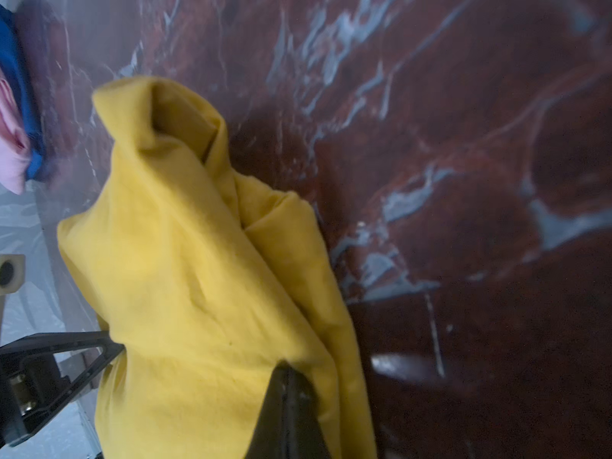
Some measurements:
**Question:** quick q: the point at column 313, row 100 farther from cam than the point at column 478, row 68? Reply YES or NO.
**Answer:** YES

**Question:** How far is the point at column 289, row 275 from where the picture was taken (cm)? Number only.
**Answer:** 8.6

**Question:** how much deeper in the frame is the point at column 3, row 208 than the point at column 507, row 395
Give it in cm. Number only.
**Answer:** 43.3

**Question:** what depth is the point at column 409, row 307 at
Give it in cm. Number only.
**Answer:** 7.3

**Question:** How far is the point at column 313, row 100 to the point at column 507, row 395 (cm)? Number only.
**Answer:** 8.6

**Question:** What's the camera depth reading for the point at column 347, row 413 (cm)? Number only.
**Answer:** 8.3

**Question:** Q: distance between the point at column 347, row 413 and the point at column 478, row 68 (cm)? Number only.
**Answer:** 9.2

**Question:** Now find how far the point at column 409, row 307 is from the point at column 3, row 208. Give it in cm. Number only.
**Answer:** 79.8

